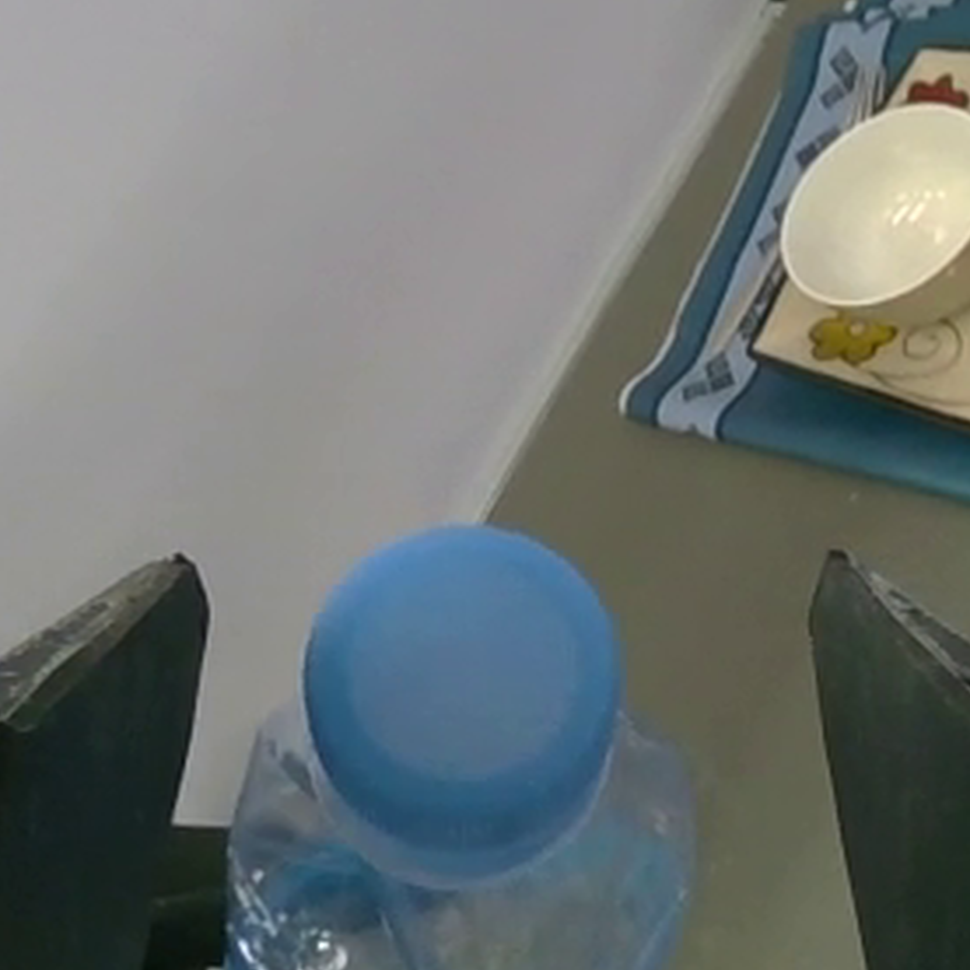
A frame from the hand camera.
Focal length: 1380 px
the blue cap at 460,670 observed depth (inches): 5.5
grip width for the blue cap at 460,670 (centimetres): 3.1
